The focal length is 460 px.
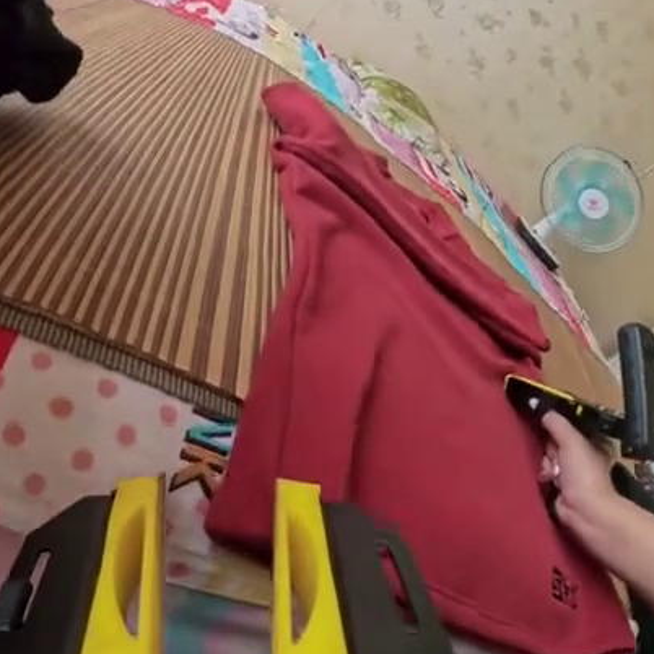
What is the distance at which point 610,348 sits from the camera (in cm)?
282.0

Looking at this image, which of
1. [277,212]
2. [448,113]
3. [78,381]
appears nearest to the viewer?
[78,381]

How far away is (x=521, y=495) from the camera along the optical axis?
0.469 m

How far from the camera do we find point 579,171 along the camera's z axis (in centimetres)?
183.0

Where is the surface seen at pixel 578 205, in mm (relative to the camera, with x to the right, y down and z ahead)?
(1075, -582, 1899)

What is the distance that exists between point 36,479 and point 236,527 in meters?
0.109

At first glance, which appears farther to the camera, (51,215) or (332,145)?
(332,145)

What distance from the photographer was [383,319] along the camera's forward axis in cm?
44.8

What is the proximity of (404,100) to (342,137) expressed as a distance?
125.4cm

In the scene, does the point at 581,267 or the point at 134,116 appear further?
the point at 581,267

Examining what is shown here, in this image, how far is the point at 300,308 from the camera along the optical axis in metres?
0.356

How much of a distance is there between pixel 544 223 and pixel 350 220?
1.877m

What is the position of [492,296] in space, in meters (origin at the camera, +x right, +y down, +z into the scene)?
(0.272, -0.061, 0.768)

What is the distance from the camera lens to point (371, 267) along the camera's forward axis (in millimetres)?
513

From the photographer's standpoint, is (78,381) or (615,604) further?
(615,604)

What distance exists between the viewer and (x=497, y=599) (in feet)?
1.172

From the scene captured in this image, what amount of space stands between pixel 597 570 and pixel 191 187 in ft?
2.117

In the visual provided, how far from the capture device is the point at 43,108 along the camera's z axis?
35.4 centimetres

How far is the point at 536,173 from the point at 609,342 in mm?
1297

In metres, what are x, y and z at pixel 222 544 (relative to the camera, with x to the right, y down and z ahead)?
(-0.056, 0.118, 0.228)

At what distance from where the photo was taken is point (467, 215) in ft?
4.401

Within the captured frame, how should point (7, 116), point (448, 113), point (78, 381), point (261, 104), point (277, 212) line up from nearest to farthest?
point (78, 381), point (7, 116), point (277, 212), point (261, 104), point (448, 113)

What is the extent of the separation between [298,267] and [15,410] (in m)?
0.264
